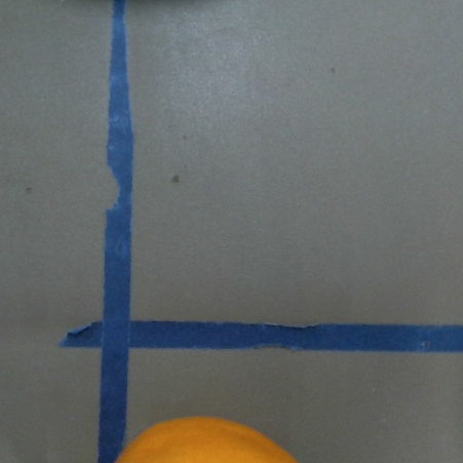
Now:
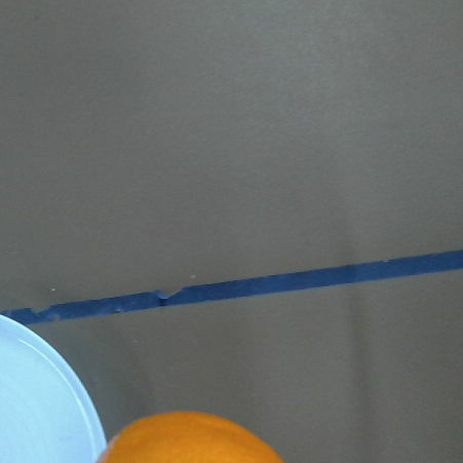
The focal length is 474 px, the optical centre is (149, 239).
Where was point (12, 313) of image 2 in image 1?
out of view
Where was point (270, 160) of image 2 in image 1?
out of view
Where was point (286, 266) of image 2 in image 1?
out of view
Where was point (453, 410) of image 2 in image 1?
out of view
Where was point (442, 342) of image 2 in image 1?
out of view
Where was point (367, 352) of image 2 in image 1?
out of view
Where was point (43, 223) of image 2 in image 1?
out of view
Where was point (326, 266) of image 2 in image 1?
out of view
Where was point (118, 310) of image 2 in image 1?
out of view
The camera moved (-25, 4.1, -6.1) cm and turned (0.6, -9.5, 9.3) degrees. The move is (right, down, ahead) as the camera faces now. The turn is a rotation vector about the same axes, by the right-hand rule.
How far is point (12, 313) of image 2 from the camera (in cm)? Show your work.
In image 1: out of view, so can't triangulate
Depth by eye: about 28.9 cm
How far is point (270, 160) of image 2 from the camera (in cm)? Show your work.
In image 1: out of view, so can't triangulate
Depth by eye: about 27.1 cm
